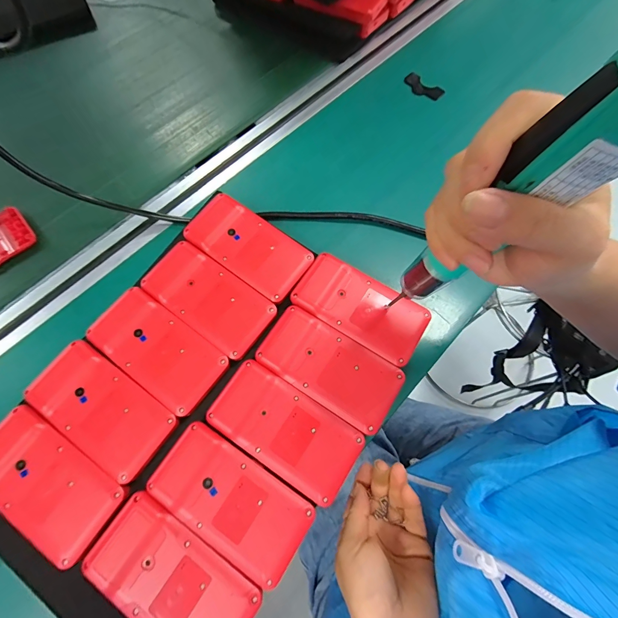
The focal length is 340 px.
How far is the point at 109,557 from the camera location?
0.240 metres

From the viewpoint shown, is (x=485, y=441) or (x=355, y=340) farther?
(x=485, y=441)

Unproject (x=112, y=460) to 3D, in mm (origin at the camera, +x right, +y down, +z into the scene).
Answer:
(-154, 119, 266)

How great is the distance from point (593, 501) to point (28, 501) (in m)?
0.379

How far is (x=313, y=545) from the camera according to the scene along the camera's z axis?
381mm

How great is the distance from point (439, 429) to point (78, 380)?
417 millimetres

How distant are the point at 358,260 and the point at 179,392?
0.229 m

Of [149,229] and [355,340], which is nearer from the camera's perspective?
[355,340]

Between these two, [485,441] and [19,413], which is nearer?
[19,413]

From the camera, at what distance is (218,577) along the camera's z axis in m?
0.240

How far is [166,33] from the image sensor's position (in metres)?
0.508

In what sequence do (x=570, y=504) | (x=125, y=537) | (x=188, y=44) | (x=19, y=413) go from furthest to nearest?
(x=188, y=44) > (x=19, y=413) > (x=125, y=537) > (x=570, y=504)

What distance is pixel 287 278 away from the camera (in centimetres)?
32.1

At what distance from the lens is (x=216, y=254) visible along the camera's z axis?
0.324 m

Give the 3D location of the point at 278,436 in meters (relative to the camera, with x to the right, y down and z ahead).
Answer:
(-0.025, 0.102, 0.271)

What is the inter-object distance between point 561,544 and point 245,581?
20.2 centimetres

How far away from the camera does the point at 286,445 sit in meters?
0.268

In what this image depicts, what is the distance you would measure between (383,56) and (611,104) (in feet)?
1.744

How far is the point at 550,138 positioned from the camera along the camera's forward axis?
12.6 centimetres

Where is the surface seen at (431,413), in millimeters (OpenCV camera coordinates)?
(173, 148, 477)

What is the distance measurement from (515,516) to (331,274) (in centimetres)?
22.2

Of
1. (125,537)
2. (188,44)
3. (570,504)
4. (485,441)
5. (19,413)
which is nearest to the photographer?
(570,504)

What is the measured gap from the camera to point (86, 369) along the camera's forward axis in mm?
289
